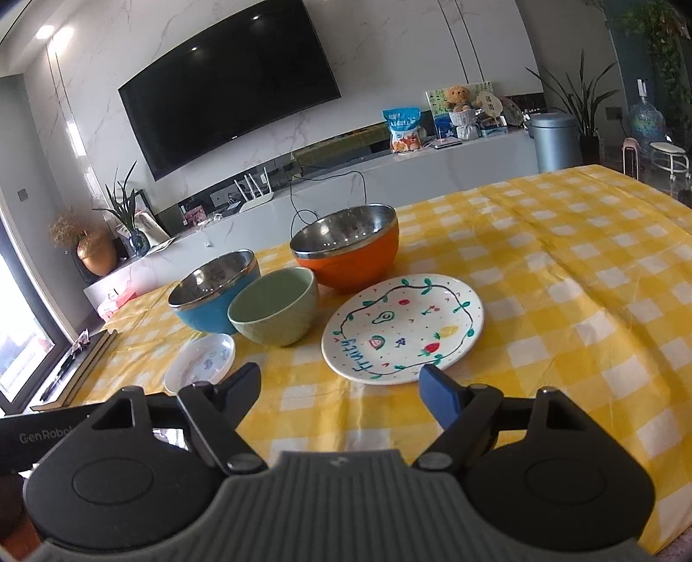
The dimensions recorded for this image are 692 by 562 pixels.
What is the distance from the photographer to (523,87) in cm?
133.8

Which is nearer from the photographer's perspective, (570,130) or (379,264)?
(379,264)

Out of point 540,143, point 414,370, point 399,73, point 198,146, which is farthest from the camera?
point 198,146

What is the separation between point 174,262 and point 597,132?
267.1cm

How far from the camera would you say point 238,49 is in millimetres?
1256

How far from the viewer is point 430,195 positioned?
149.2cm

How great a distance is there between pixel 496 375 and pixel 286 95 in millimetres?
1635

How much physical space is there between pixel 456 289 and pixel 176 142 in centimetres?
182.1

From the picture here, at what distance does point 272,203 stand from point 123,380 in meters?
1.31

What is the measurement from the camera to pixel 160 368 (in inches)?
14.72

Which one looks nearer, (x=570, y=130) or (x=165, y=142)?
(x=570, y=130)

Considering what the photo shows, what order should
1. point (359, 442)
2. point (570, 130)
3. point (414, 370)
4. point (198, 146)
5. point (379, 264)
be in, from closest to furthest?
1. point (359, 442)
2. point (414, 370)
3. point (379, 264)
4. point (570, 130)
5. point (198, 146)

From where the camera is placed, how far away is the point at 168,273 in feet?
5.88

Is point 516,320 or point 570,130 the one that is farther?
point 570,130

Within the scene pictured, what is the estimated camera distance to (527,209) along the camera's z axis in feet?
1.32

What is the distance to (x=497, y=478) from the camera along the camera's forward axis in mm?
48

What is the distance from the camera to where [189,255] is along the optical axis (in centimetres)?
173.0

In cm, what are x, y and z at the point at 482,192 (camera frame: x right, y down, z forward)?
(24.3, -17.1, 50.5)

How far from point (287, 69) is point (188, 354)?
1.53 metres

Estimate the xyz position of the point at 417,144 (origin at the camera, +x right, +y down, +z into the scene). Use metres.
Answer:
(0.394, -0.757, 1.518)

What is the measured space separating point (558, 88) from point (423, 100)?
2.759ft

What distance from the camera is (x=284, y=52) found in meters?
1.28

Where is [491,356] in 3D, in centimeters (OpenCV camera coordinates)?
(11.5, 4.9, 22.7)
